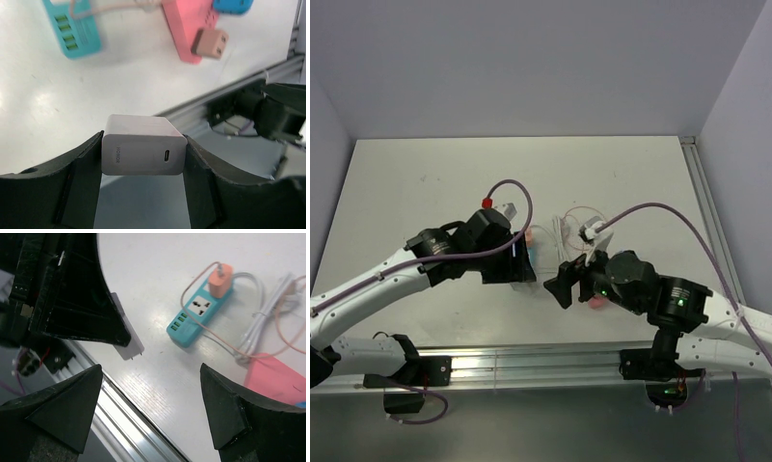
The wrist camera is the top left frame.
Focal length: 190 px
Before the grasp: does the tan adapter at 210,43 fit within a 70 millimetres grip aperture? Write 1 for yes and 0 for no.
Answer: 1
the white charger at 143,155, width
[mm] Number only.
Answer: 53
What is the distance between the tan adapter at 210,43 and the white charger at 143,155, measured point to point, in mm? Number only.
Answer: 232
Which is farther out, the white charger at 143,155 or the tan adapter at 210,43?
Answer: tan adapter
